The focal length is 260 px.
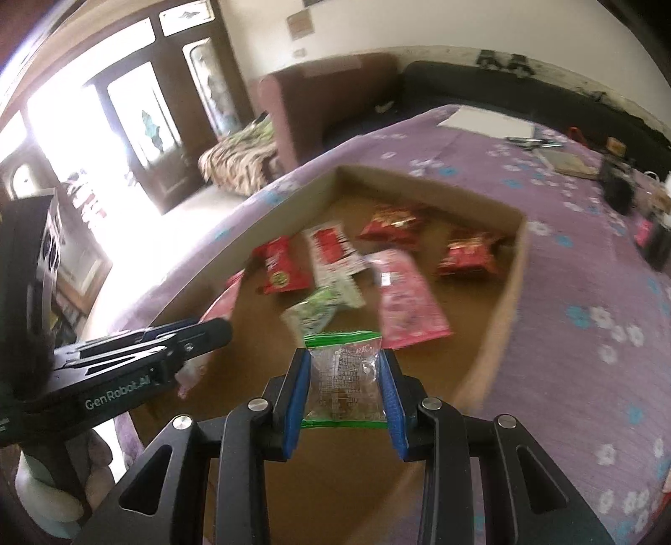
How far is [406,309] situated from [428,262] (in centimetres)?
5.9

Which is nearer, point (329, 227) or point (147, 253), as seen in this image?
point (329, 227)

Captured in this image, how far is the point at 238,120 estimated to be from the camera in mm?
2475

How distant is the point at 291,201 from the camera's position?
0.24m

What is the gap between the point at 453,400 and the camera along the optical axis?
0.13 meters

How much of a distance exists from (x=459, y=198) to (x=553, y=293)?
4.60 inches

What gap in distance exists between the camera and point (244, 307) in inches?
7.96

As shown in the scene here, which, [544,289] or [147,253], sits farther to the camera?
[147,253]

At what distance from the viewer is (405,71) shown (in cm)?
113.4

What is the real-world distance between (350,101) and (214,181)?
60.14 inches

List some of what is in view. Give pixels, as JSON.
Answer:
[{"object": "green-edged clear packet", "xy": [345, 377]}]

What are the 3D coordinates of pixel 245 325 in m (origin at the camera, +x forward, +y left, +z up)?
(0.190, 0.074, -0.028)

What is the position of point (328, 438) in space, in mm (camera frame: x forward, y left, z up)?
(131, 7, -86)

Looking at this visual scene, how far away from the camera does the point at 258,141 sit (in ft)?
5.75

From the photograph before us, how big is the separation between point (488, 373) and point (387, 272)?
0.317ft

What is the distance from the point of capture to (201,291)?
196 mm

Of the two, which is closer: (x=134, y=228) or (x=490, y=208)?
(x=490, y=208)

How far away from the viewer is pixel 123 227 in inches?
81.68
